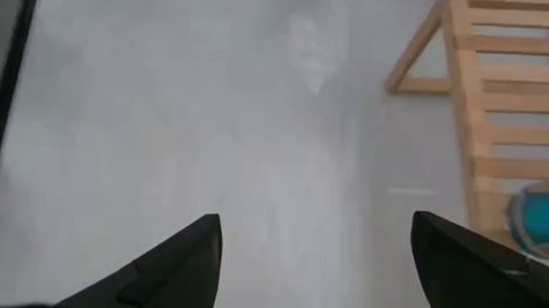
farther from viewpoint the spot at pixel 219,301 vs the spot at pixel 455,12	spot at pixel 219,301
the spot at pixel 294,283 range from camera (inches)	15.9
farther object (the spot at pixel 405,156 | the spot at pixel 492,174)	spot at pixel 405,156
